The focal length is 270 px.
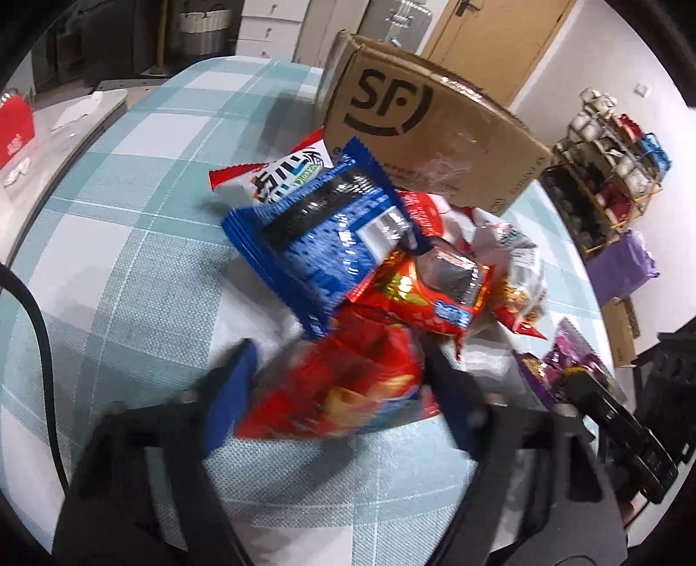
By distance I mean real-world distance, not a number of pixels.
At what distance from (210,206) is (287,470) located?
19.1cm

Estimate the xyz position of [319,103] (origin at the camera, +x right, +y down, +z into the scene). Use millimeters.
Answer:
(-25, -189, 254)

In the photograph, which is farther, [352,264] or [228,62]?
[228,62]

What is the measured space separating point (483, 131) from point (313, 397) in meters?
0.247

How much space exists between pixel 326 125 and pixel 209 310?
0.557 feet

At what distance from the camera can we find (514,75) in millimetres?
1876

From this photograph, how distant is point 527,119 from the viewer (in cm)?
207.9

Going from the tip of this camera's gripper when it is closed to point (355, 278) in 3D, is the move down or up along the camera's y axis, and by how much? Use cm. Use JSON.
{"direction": "up", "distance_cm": 3.3}

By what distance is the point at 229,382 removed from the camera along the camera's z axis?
8.1 centimetres

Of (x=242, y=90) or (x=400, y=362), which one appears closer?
(x=400, y=362)

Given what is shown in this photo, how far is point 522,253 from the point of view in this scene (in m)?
0.172

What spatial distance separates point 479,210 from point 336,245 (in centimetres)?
15.4

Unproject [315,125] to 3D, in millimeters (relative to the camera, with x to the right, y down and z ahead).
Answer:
(-28, -159, 256)

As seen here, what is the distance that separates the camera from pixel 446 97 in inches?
6.77

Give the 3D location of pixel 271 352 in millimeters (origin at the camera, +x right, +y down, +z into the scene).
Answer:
(-42, 46, 151)

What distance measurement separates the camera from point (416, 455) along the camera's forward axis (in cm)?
14.1

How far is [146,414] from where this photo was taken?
0.184 feet

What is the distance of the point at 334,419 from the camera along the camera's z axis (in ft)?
0.311

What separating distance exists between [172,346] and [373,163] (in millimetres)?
157

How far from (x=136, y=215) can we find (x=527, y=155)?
0.366 m

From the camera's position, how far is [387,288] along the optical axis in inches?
5.75

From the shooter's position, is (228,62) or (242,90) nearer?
(242,90)

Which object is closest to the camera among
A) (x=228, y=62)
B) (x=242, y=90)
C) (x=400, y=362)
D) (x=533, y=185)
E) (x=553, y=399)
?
(x=400, y=362)

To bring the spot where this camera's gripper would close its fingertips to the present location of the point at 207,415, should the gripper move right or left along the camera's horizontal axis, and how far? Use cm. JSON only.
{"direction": "left", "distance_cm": 3.8}

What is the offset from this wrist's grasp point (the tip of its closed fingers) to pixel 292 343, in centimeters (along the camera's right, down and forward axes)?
(-3.0, 0.7, 2.7)

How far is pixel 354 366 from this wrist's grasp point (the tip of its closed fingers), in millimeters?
39

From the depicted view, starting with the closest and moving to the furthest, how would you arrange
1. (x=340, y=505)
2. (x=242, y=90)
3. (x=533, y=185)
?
1. (x=340, y=505)
2. (x=242, y=90)
3. (x=533, y=185)
